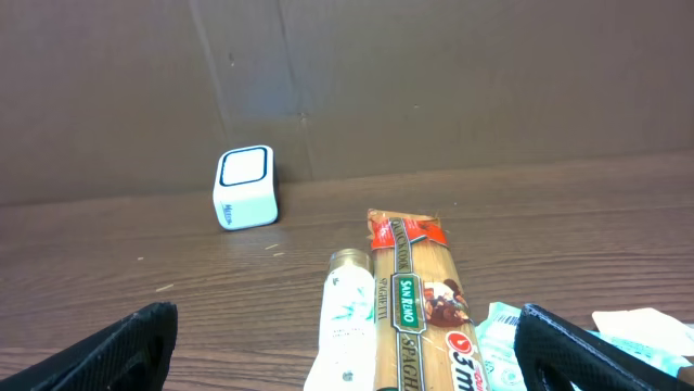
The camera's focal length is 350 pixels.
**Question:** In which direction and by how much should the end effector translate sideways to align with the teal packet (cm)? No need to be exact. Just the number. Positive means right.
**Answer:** 12

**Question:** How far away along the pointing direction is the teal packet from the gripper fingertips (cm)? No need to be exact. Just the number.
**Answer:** 14

